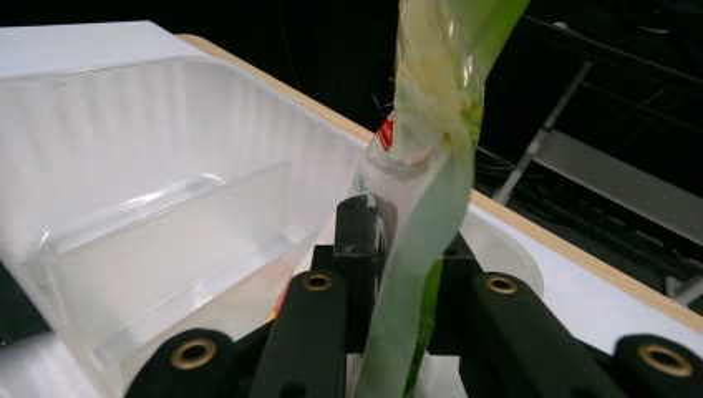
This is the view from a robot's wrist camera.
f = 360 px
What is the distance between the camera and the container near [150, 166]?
238 millimetres.
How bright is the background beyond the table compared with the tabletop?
Much darker, nearly black
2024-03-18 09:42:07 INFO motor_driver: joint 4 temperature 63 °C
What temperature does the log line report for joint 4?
63 °C
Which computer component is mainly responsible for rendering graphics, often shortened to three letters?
The GPU
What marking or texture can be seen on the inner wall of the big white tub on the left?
It has faint vertical ridges or streaks along its wall.
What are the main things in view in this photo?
Black gripper, plastic packaging, white tub, table, metal stand
